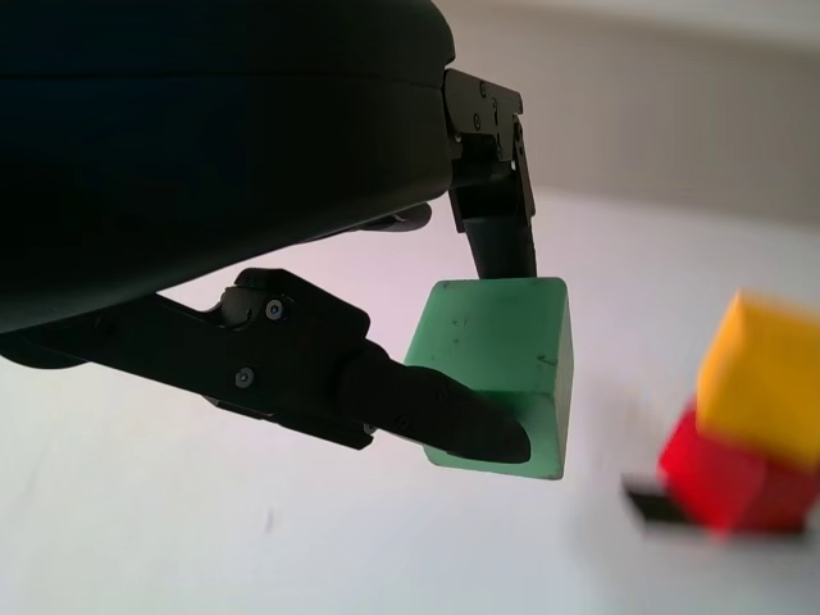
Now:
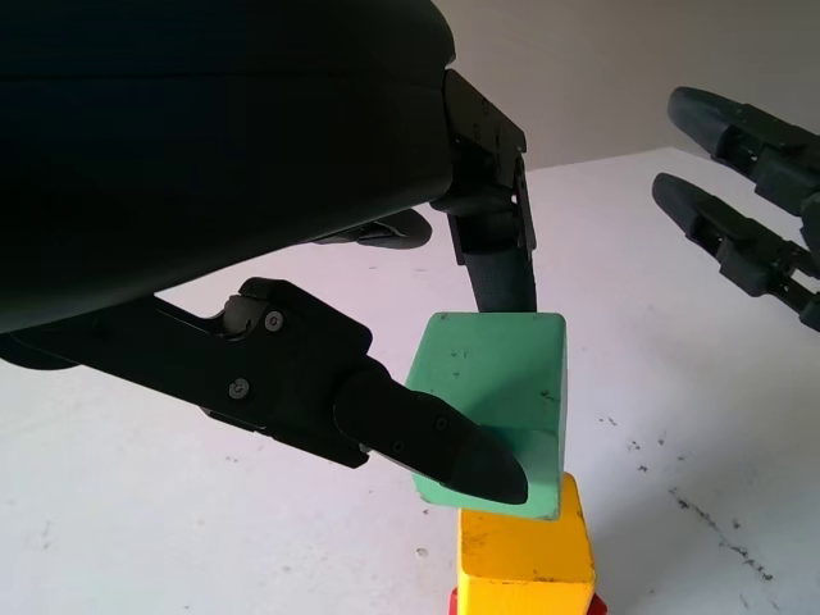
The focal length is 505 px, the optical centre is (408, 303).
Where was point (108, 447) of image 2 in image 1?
[366, 270]
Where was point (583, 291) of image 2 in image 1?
[804, 301]
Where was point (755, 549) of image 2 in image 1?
out of view
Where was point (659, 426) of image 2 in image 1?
out of view
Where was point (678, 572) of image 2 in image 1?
out of view
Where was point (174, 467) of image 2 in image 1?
[416, 296]
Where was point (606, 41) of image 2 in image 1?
out of view
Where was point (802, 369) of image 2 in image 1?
out of view
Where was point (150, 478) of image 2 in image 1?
[396, 297]
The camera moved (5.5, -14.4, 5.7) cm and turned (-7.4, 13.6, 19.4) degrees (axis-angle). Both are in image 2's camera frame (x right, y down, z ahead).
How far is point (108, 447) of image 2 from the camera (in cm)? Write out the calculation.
Same point in image 1: (366, 270)
Lens distortion: small
Without the rotation = (366, 270) rotated by (7.4, -13.6, -19.4) degrees = (220, 239)
Parallax in y = 239 - 447 = -208 px
Pixels from centre = 239 - 303 = -64 px
Depth = (focal length * move down - pixels from centre * move ahead) / parallax = (505 * (-14.4) - (-64) * 5.7) / (-208) = (-7272 - (-364.8)) / (-208) = -6907.2 / (-208) = 33.2 cm
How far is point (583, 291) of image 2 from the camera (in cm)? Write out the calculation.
Same point in image 1: (804, 301)
Lens distortion: small
Without the rotation = (804, 301) rotated by (7.4, -13.6, -19.4) degrees = (617, 142)
Parallax in y = 142 - 291 = -149 px
Pixels from centre = 142 - 303 = -161 px
Depth = (focal length * move down - pixels from centre * move ahead) / parallax = (505 * (-14.4) - (-161) * 5.7) / (-149) = (-7272 - (-917.7)) / (-149) = -6354.3 / (-149) = 42.6 cm
